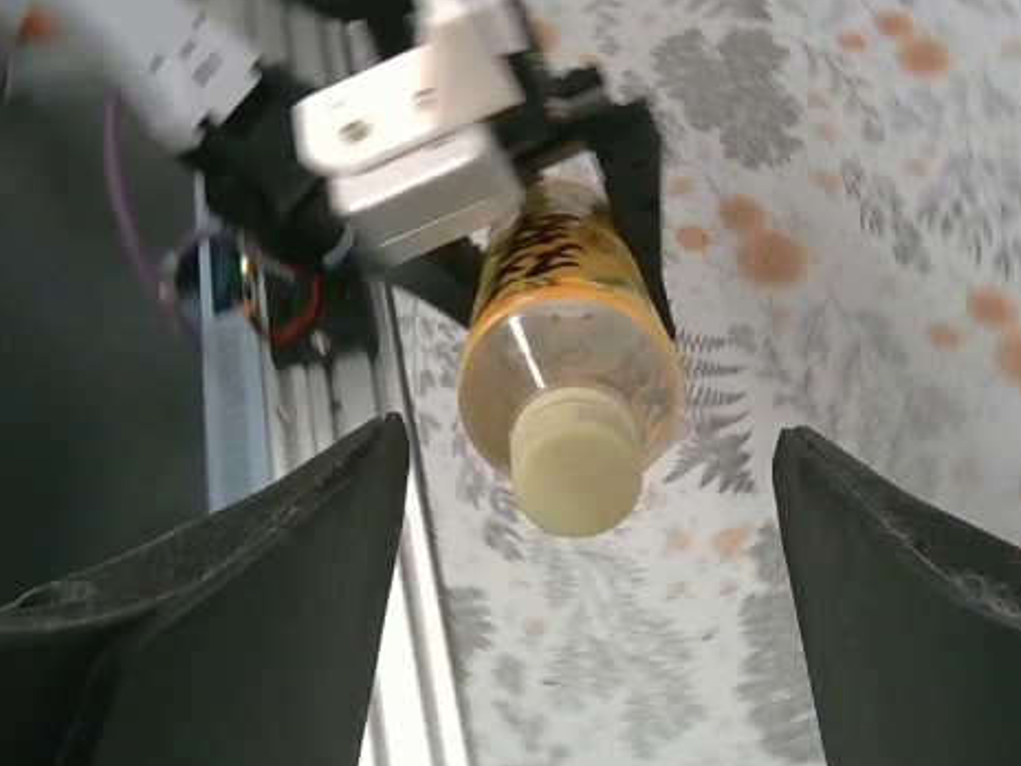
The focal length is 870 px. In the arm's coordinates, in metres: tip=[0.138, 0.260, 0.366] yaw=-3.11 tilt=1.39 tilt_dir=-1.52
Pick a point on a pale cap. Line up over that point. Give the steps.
Pale cap: at (575, 461)
Where the gripper would land: (659, 704)
Offset right in the image ≈ -0.008 m
Offset up in the image ≈ 0.013 m
Image right, in the arm's axes = (cos(yaw), sin(yaw)) = (cos(-3.11), sin(-3.11)) = (-1.000, -0.032)
Image up, in the arm's axes = (-sin(yaw), cos(yaw)) = (0.032, -1.000)
Move = offset right × image right + offset up × image up = -0.008 × (-1.000, -0.032) + 0.013 × (0.032, -1.000) = (0.008, -0.013) m
Target = tip + move = (0.138, 0.260) + (0.008, -0.013) = (0.146, 0.247) m
Length of the move = √(0.008² + (-0.013)²) = 0.015 m
Lined up before the move (within 0.02 m)? 0.015 < 0.02, so yes
